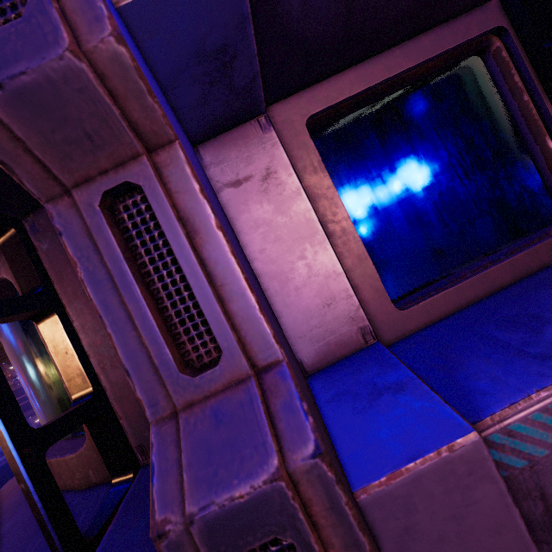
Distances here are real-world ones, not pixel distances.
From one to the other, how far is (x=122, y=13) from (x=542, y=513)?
6.55 feet

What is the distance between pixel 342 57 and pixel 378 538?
1.90 m

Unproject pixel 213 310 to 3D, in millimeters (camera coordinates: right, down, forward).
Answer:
(-164, 90, 725)

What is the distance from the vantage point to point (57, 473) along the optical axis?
1.61 m

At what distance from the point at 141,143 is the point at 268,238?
2.24 feet

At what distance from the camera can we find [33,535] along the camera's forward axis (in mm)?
1395

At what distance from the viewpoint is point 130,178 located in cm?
73

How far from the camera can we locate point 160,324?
2.45 feet

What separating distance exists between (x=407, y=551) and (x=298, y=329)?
30.9 inches

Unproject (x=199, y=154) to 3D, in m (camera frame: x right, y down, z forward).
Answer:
(-0.36, -0.57, 1.30)

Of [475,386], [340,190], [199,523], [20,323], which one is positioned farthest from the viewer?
[20,323]

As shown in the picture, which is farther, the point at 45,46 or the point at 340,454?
the point at 340,454

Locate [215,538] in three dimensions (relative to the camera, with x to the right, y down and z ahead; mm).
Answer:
(-125, 540, 568)

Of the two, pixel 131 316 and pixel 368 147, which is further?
pixel 368 147

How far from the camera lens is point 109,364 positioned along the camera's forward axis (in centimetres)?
120

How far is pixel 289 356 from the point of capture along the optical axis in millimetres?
888

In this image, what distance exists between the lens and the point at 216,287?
744mm

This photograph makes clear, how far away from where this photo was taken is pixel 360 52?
4.55ft

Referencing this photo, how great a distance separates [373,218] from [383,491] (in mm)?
1294

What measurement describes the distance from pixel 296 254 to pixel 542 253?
1.31 m

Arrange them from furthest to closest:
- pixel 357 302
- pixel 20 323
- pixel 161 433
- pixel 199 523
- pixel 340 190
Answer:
pixel 20 323
pixel 340 190
pixel 357 302
pixel 161 433
pixel 199 523

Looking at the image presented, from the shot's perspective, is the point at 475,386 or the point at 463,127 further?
the point at 463,127

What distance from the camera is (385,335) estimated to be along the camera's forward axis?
1.43 m
